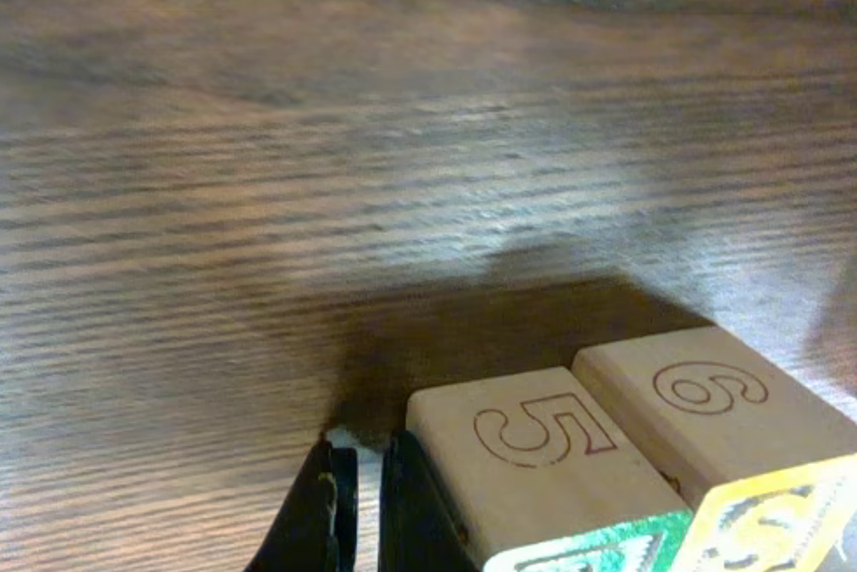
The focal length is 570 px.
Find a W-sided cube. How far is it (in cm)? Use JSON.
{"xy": [772, 464], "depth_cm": 8.0}
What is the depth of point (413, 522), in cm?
7.0
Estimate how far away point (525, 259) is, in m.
0.087
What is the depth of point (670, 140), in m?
0.083
